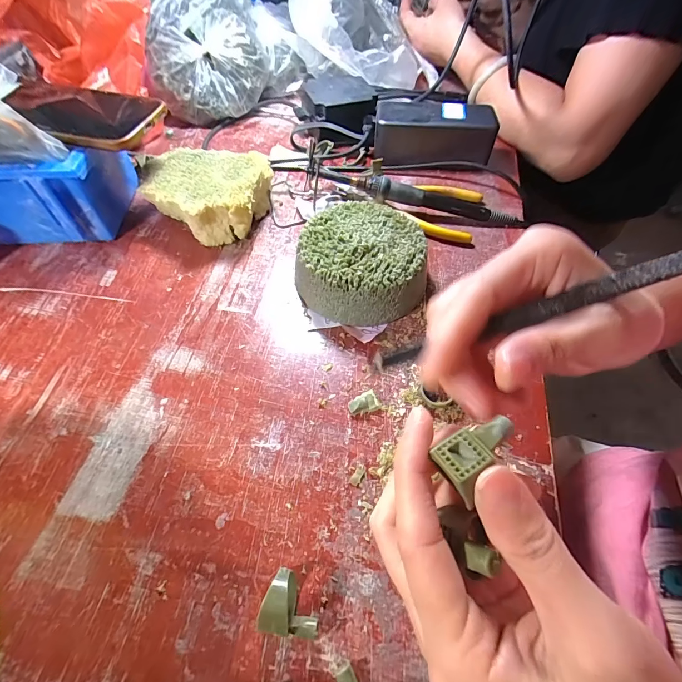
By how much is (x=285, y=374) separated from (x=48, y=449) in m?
0.158

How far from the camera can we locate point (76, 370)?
264 millimetres

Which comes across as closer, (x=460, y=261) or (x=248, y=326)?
(x=248, y=326)

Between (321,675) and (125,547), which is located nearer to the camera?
(321,675)

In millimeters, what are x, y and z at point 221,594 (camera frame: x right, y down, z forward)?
(-62, 132, 186)

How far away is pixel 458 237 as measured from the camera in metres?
0.342

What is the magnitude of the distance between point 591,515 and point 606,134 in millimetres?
383

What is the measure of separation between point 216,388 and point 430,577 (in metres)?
0.191

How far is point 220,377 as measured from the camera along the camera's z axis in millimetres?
261

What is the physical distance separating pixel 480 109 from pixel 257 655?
0.497 metres

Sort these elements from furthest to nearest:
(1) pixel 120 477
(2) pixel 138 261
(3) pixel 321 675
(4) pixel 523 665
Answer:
(2) pixel 138 261 → (1) pixel 120 477 → (3) pixel 321 675 → (4) pixel 523 665

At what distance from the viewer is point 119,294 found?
0.307 m

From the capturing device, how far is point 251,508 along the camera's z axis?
0.211m

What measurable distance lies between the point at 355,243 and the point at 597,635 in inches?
9.59

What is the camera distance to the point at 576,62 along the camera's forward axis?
15.23 inches

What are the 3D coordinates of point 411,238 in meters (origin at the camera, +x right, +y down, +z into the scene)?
(0.057, -0.082, 0.286)

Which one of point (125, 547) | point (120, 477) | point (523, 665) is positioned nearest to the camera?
point (523, 665)

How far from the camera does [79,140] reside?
0.944ft

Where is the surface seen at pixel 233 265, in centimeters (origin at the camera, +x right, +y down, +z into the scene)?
(-9.8, -6.9, 32.7)

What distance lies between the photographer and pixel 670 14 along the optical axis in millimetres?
333

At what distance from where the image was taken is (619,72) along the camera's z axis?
35.7cm

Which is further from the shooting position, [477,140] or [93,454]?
[477,140]

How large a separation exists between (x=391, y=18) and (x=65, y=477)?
658mm
